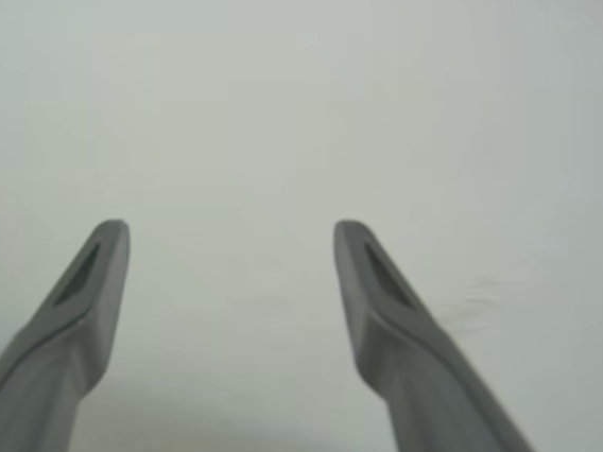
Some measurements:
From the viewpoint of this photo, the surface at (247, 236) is 520 mm away.
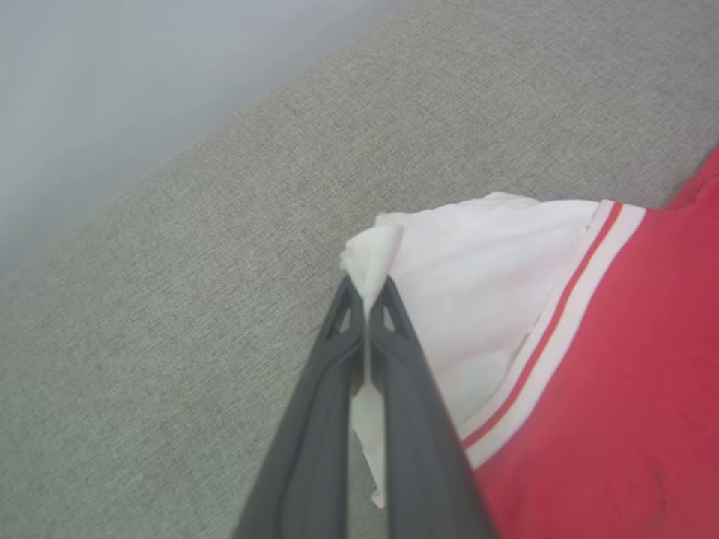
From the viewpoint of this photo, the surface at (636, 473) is 140 mm away.
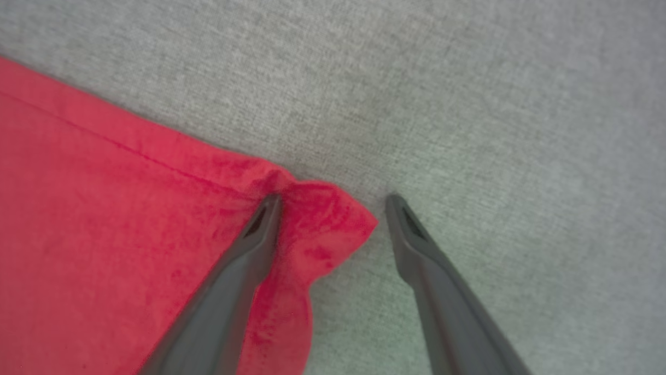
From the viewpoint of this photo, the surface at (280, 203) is 93 mm away.
